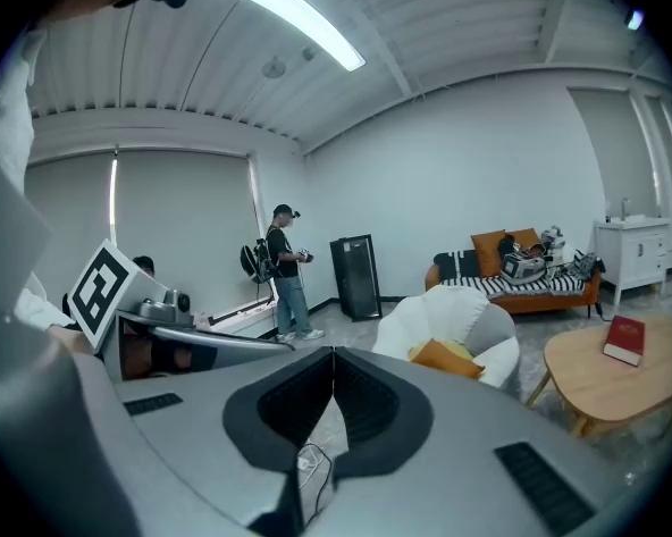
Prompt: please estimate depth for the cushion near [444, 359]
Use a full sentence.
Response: The distance between the lens and the cushion near [444, 359] is 74 centimeters.

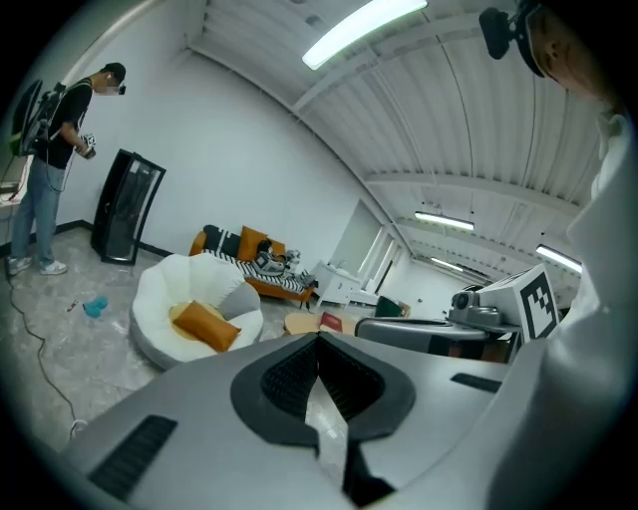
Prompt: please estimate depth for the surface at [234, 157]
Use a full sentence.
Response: The distance between the lens and the surface at [234, 157] is 168 centimeters.

